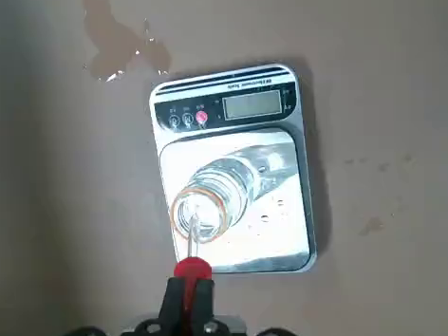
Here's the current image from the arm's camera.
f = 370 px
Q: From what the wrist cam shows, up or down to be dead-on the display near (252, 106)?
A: up
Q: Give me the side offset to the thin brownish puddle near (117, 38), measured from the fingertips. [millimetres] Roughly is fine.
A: left 93
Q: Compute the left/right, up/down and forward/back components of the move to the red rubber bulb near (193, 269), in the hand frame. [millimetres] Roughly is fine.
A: right 0 / up 9 / forward 7
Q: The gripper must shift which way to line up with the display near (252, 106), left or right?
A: right
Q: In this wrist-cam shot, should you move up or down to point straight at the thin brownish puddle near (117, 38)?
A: up
